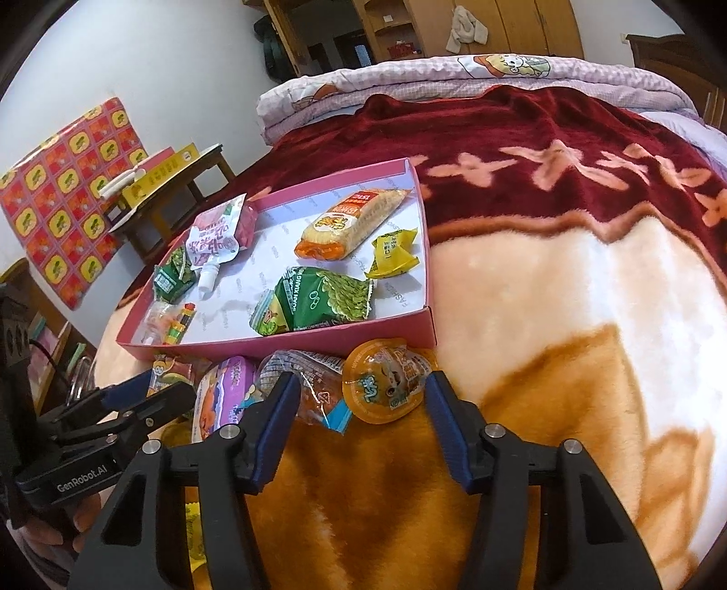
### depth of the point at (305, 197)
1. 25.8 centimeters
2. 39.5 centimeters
1. 25.8 centimeters

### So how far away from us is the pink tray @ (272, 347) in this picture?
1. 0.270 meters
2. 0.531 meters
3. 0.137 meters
3. 0.137 meters

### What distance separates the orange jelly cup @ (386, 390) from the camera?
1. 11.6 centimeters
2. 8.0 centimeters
1. 11.6 centimeters

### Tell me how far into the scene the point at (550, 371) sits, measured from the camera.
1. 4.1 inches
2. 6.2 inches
1. 4.1 inches

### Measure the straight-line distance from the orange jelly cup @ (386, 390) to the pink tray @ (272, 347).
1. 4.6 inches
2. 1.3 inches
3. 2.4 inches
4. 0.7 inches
3. 2.4 inches

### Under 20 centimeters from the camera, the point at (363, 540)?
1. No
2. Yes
2. Yes

